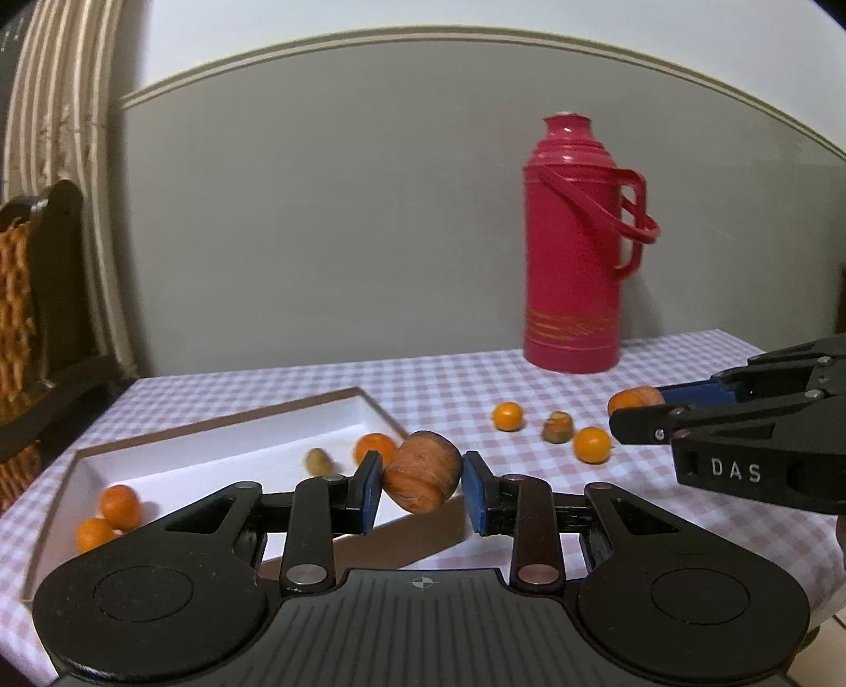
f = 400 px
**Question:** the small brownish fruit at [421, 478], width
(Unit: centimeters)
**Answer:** Roughly 2.5 cm.

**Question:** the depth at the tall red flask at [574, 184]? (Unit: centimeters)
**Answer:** Roughly 44.1 cm.

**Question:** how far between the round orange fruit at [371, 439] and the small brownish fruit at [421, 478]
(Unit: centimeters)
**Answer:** Roughly 20.7 cm.

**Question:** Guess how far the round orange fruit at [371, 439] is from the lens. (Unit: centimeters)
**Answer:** Roughly 33.6 cm.

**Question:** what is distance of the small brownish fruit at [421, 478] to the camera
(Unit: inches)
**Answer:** Roughly 5.3 in.

